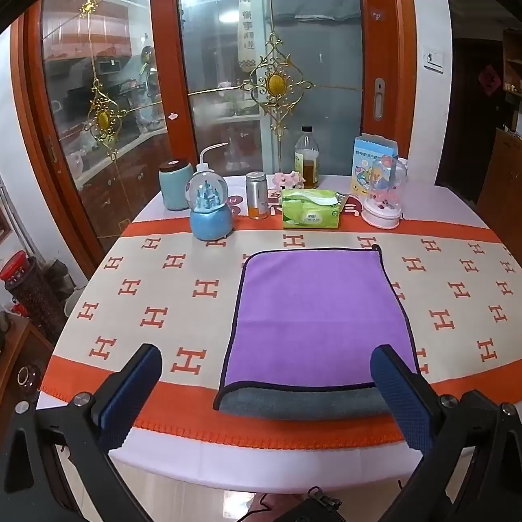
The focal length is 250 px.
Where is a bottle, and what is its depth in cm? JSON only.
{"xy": [306, 149], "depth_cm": 66.7}
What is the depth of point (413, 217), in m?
0.620
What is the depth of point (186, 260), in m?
0.527
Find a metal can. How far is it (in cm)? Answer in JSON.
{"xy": [256, 180], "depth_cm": 56.6}
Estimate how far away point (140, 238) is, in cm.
60.8
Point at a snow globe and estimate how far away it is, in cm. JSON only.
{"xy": [381, 208], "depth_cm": 56.5}
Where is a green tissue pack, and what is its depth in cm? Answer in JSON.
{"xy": [306, 208], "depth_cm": 54.9}
